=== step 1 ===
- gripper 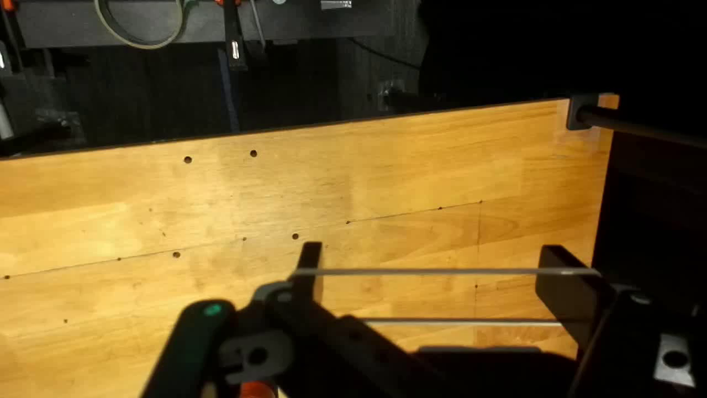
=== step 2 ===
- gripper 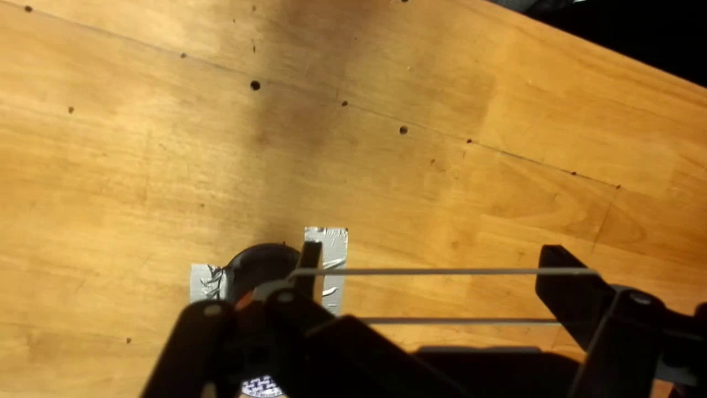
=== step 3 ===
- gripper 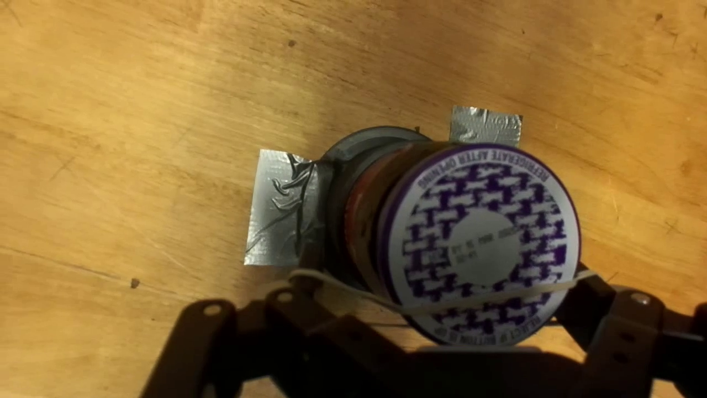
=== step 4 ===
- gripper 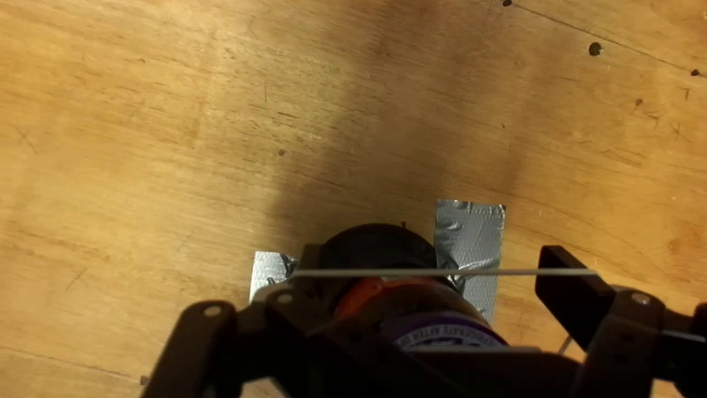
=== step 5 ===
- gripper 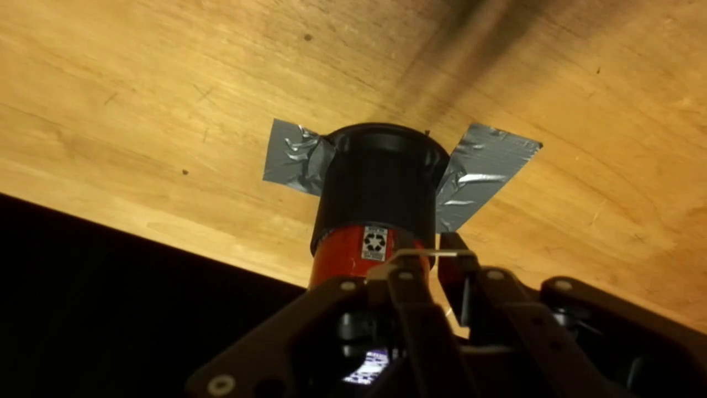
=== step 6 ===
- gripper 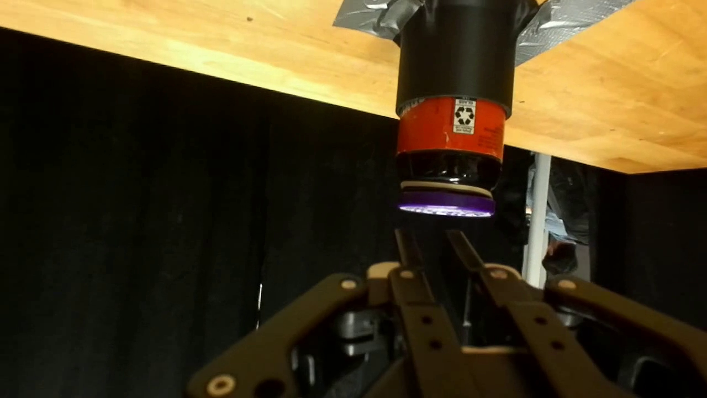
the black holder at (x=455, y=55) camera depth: 24.3 cm.
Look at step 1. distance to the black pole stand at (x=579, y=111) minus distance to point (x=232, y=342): 50.8 cm.
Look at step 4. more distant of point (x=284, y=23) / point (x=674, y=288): Point (x=674, y=288).
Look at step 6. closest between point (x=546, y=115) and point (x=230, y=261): Point (x=546, y=115).
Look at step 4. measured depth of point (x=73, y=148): 24.4 cm.
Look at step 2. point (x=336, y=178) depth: 43.2 cm.
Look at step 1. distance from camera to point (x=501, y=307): 71.0 cm.
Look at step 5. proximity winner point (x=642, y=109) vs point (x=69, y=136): Point (x=642, y=109).
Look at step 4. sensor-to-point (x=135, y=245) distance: 25.1 cm.
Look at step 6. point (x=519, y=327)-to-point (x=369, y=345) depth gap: 2.6 cm.
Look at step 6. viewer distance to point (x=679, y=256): 72.0 cm.
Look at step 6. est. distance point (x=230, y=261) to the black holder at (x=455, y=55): 56.0 cm.
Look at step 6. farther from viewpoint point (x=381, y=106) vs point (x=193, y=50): Point (x=381, y=106).
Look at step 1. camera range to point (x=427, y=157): 58.0 cm.
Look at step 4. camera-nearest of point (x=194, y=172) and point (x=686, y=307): Point (x=194, y=172).
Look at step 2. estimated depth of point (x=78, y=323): 41.4 cm.
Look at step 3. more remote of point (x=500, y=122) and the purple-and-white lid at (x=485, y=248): Point (x=500, y=122).
